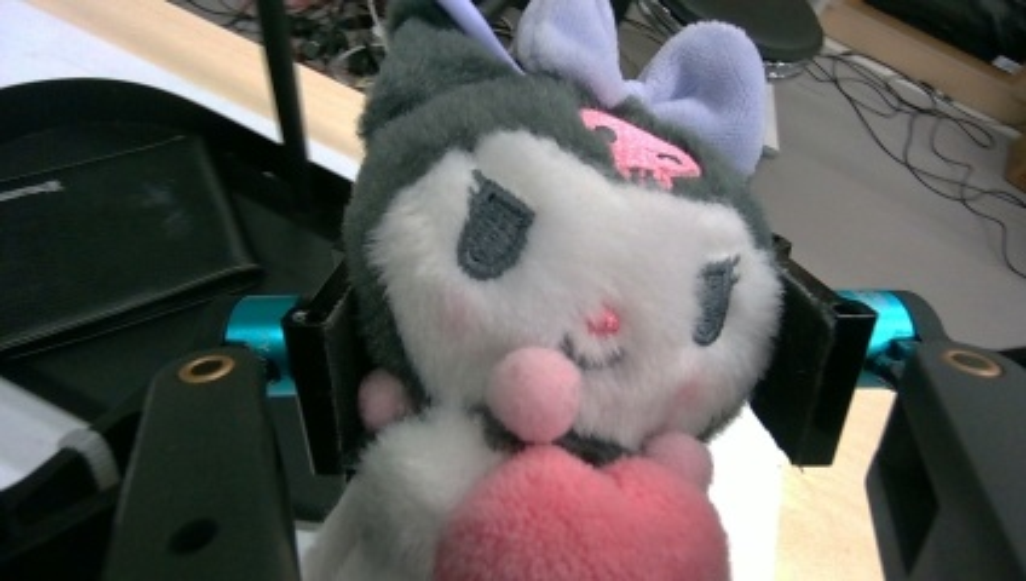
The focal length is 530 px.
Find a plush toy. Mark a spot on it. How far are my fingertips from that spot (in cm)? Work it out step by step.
Where the fingertips would meet: pixel (553, 320), depth ~ 11.2 cm
Plush toy: pixel (557, 233), depth ~ 7.1 cm
Forward = object depth - fingertip depth = 7.1 - 11.2 = -4.1 cm
Right of the fingertips ~ -0.3 cm
Down from the fingertips ~ -1.4 cm
Distance = sqrt(forward**2 + right**2 + down**2) = sqrt((-4.1)**2 + (-0.3)**2 + (-1.4)**2) = 4.3 cm
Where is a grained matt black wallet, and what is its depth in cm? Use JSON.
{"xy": [122, 243], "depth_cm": 24.4}
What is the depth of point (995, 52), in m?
1.802
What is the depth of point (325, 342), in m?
0.076
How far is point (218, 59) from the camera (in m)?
0.359
